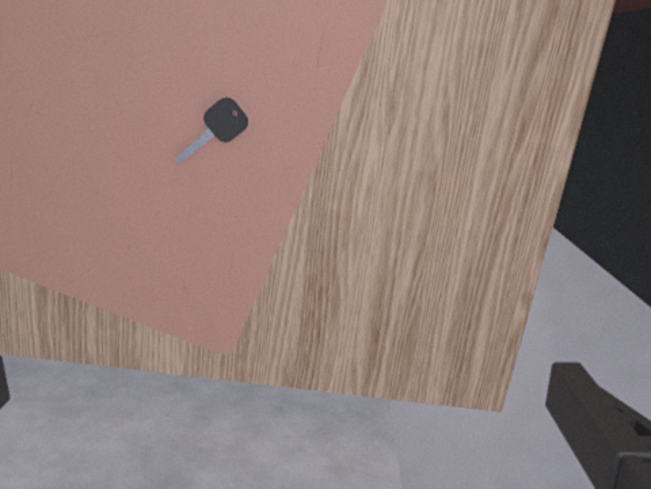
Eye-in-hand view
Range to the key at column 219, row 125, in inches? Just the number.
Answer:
13.5
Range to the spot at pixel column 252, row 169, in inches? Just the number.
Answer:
14.0
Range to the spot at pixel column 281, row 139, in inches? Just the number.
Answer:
13.7
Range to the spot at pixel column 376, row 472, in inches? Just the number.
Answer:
31.7
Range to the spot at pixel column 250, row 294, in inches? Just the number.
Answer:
15.1
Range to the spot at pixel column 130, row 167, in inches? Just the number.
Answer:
14.1
